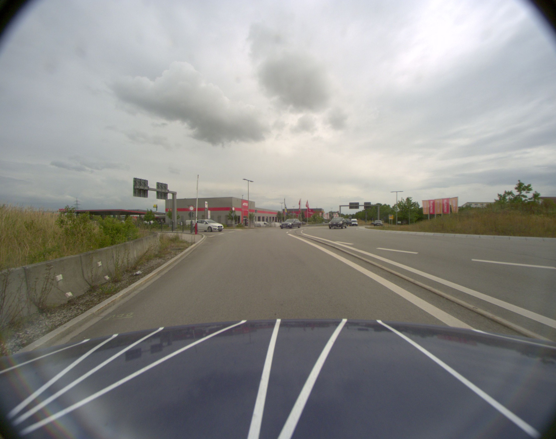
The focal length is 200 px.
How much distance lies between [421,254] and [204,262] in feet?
27.8

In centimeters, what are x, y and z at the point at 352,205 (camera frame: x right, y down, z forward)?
(2370, -515, 6324)

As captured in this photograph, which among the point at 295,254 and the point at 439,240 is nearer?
the point at 295,254

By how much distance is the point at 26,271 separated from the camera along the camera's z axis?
382 centimetres

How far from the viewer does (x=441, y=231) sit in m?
16.0

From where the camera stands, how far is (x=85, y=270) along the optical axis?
4.15 metres

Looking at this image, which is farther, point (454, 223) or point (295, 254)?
point (454, 223)

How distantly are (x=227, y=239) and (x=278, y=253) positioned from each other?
23.7ft

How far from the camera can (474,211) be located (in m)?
18.7

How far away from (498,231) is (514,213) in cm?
367

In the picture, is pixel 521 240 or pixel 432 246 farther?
pixel 521 240

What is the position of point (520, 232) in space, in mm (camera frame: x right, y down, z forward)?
(15986, 733, 12907)

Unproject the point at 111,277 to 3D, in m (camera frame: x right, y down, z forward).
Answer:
(-3.84, 1.28, 4.48)

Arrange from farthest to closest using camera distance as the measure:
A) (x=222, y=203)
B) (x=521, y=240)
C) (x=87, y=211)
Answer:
(x=87, y=211) → (x=222, y=203) → (x=521, y=240)

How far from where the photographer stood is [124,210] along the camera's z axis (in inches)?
2603

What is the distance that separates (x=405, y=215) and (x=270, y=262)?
76798 mm

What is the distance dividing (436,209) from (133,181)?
7075 centimetres

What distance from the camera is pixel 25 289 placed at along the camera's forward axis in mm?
2926

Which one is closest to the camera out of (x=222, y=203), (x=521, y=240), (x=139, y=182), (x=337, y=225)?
(x=521, y=240)

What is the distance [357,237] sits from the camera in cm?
1391

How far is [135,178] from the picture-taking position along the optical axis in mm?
31238

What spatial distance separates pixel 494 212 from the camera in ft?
54.0

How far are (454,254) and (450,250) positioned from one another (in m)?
1.27
